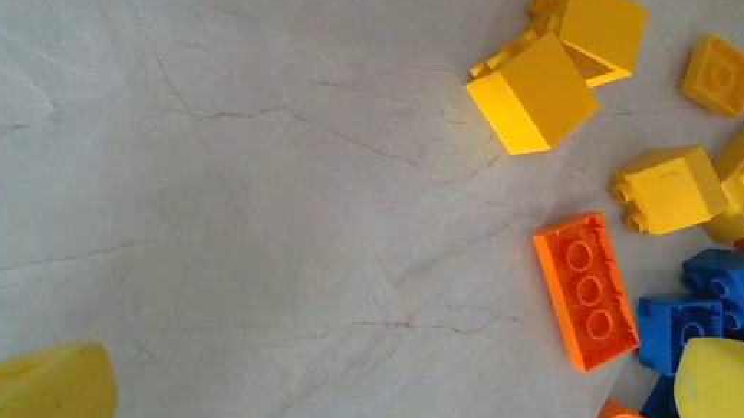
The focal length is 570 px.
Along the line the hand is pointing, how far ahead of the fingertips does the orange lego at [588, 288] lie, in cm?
13.3 centimetres
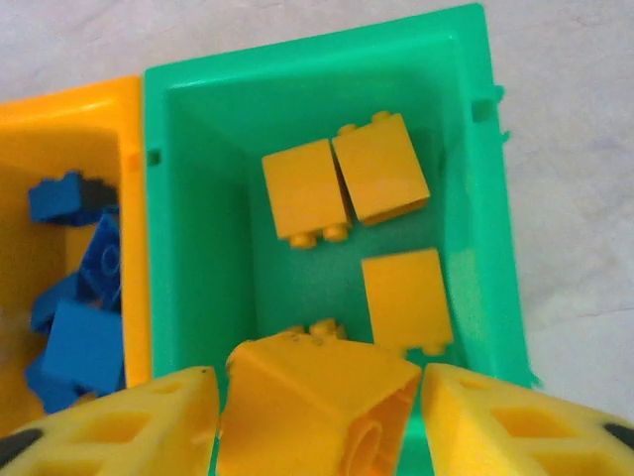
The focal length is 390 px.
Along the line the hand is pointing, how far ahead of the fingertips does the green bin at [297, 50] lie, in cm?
7.8 centimetres
